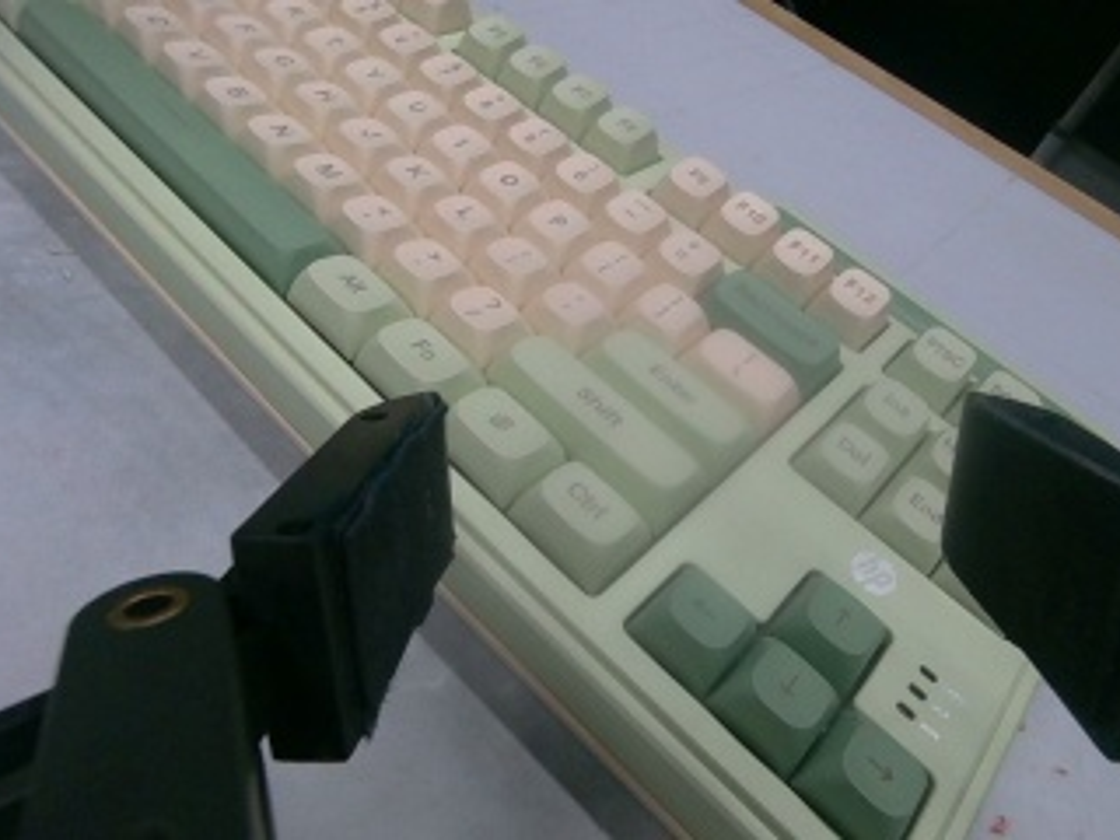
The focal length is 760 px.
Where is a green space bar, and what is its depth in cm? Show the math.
Pixel: (257, 218)
Edges: (149, 163), (198, 112)
Apparent size = √((198 - 149)² + (163 - 112)²) = 71 px
True size ≈ 1.7 cm
Distance from the camera = focal length × true size / apparent size = 760 × 1.7 / 71 = 18.2 cm
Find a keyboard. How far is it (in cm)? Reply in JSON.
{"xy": [397, 201], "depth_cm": 18.8}
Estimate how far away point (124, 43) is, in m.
0.202
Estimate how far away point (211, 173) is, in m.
0.173
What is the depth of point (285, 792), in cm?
12.3
